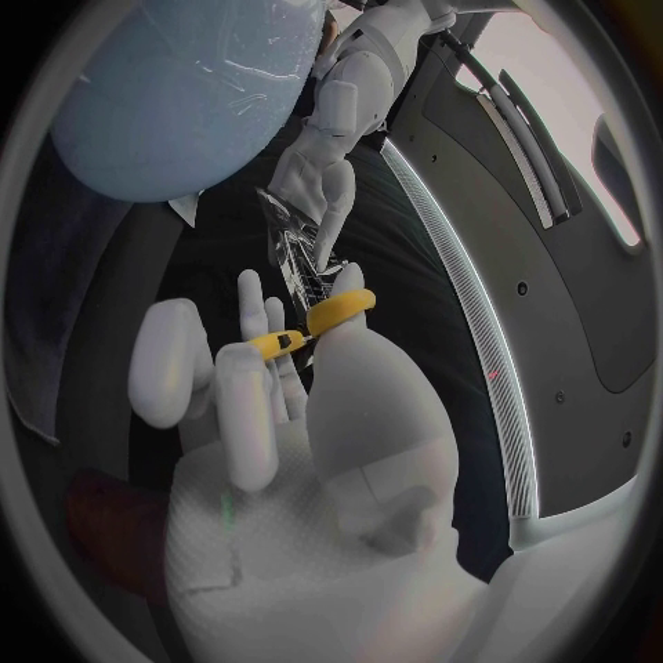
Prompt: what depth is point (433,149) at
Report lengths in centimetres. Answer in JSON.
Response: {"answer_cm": 135.9}

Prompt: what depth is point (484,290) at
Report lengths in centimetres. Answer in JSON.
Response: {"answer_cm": 108.9}

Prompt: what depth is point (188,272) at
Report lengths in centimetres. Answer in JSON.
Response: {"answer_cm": 56.5}

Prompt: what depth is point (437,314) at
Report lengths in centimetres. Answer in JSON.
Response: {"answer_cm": 108.7}

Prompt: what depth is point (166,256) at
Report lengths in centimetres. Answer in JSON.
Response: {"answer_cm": 24.0}

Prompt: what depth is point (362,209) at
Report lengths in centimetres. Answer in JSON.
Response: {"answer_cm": 117.6}

